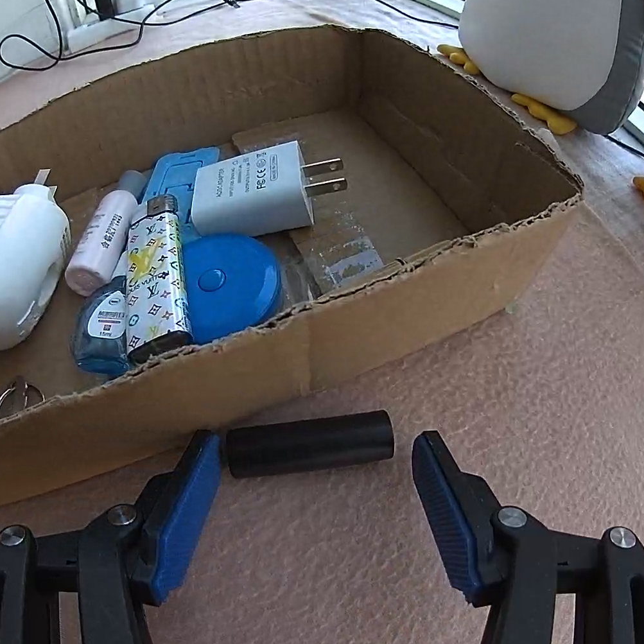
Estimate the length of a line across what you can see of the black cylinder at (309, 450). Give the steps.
Real span ≈ 1.6 cm
Edges: (305, 420), (312, 471)
Span in the image = √((312 − 305)² + (471 − 420)²) = 51 px
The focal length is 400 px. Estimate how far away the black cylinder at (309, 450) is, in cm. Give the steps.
Depth = focal length × real span ÷ span in the image = 400 × 1.6 ÷ 51 = 12.5 cm
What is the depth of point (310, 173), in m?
0.16
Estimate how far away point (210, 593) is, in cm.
10.6
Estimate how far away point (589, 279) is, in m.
0.17
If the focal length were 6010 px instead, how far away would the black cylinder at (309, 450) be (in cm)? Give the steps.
Depth = focal length × real span ÷ span in the image = 6010 × 1.6 ÷ 51 = 188.5 cm
